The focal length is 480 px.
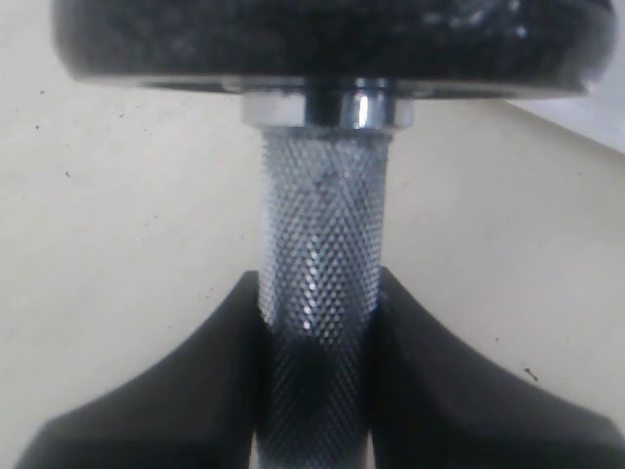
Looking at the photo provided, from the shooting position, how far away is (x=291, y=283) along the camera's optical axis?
93 millimetres

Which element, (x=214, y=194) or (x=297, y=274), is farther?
(x=214, y=194)

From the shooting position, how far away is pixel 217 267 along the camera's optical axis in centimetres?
20.9

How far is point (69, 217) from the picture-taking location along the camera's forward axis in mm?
228

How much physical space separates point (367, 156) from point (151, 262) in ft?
0.503

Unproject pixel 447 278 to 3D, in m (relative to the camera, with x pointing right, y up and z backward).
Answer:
(0.055, -0.026, -0.192)

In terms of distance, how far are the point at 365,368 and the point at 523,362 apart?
0.108 meters

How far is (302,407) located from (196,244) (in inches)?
5.09

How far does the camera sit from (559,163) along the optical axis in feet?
0.648

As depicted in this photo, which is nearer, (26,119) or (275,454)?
(275,454)

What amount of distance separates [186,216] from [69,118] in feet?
0.276

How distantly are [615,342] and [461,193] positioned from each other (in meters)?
0.077

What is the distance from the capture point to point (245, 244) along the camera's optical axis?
20.9 centimetres

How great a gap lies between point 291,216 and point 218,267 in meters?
0.126

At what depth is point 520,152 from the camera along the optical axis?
0.661ft

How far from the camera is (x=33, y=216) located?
232 mm

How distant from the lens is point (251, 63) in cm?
6.0

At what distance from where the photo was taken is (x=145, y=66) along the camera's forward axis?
2.53 inches

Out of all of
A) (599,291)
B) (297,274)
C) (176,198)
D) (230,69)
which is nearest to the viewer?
(230,69)

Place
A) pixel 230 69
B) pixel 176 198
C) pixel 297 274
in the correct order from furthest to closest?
pixel 176 198, pixel 297 274, pixel 230 69

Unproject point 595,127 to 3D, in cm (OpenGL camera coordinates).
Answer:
(11.5, 3.4, -19.5)

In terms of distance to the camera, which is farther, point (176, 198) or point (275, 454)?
point (176, 198)

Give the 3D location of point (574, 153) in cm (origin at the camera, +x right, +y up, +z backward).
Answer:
(10.8, 2.4, -19.8)
